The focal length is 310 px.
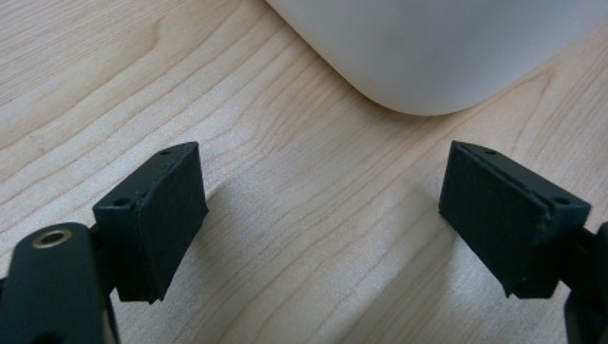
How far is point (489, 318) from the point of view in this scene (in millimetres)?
95

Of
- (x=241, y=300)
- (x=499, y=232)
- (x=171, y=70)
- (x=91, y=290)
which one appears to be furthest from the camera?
(x=171, y=70)

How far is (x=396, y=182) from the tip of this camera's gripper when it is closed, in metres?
0.03

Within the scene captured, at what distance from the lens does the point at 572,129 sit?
0.402ft

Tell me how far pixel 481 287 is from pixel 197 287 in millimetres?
89

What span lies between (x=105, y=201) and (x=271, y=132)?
0.210 feet

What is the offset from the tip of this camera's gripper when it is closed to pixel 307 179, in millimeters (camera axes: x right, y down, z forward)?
(-3, 7, 3)

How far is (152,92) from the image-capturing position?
0.405 feet

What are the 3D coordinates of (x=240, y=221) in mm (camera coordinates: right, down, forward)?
(-21, 16, 104)

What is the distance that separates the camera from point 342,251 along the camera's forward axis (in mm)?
101

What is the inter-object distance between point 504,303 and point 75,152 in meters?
0.15

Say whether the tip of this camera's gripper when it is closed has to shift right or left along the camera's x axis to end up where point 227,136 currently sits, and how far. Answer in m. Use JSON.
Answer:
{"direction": "left", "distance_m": 0.033}

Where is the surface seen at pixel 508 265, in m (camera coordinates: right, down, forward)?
(0.047, 0.021, 0.070)

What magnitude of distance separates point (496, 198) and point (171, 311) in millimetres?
95

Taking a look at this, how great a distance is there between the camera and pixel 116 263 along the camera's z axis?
0.07 m

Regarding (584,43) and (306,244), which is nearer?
(306,244)

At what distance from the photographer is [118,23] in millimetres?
137

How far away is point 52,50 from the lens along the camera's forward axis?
0.427 feet

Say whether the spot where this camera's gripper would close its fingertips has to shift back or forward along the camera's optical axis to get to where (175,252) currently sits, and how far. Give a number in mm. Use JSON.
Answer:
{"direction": "back", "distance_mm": 29}

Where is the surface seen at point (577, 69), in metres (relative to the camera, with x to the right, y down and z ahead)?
(0.119, -0.045, 0.135)

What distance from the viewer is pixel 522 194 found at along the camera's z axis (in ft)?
0.22

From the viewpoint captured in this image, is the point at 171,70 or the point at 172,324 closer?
the point at 172,324

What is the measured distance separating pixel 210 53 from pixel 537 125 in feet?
0.45

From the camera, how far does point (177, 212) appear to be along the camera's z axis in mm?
80

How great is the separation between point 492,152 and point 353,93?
5.9cm

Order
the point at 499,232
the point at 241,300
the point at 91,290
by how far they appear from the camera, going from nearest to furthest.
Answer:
the point at 91,290, the point at 499,232, the point at 241,300
